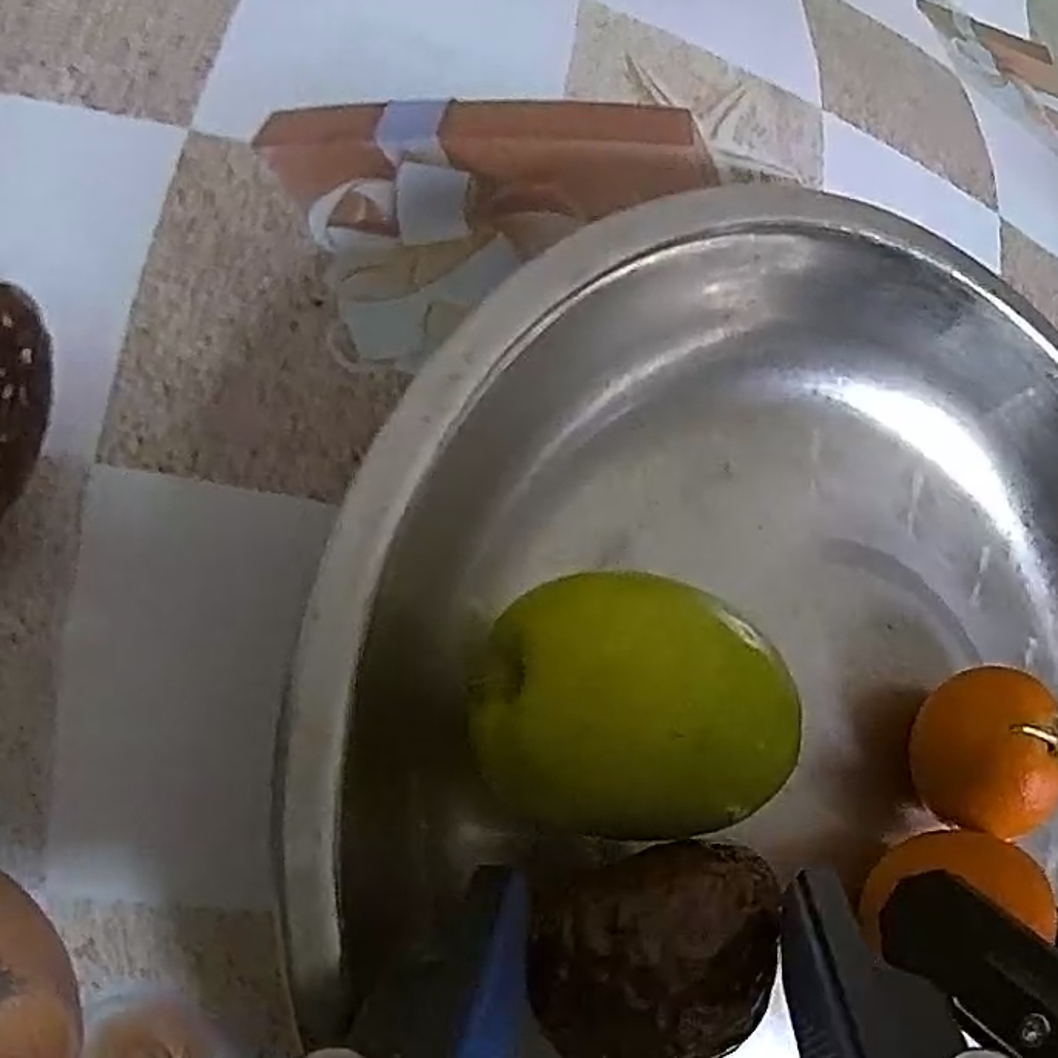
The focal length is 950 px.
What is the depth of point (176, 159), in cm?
13.0
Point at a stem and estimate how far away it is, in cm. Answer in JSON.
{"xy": [1043, 734], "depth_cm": 17.4}
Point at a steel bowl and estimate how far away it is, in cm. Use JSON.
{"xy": [784, 301], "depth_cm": 17.3}
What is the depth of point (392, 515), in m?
0.112
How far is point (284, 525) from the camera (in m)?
0.137
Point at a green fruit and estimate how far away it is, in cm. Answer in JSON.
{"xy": [633, 705], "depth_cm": 12.6}
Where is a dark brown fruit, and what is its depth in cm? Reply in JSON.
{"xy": [653, 960], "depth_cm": 11.5}
